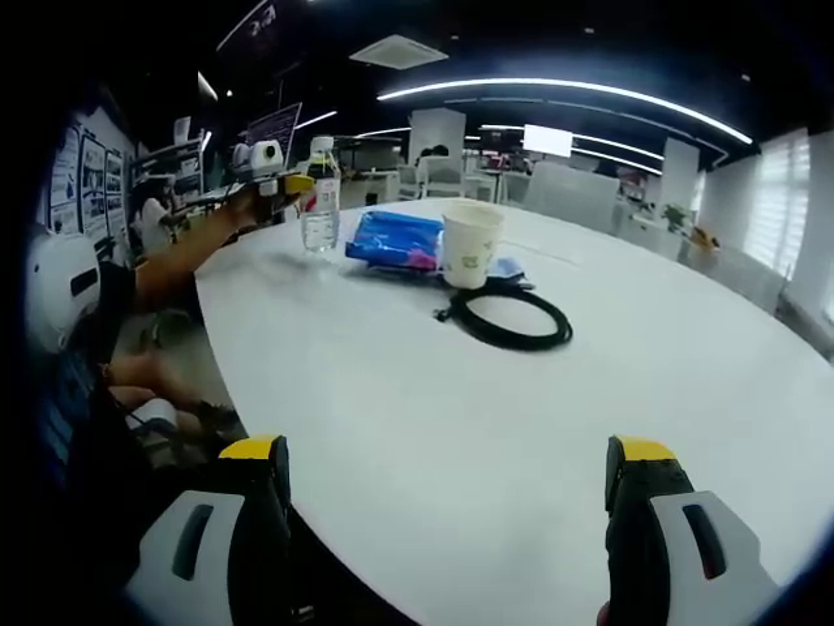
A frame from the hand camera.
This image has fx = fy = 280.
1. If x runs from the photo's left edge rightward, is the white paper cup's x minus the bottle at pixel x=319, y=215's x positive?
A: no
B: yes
B
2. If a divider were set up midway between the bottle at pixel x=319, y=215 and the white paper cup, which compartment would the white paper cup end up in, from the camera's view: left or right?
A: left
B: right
B
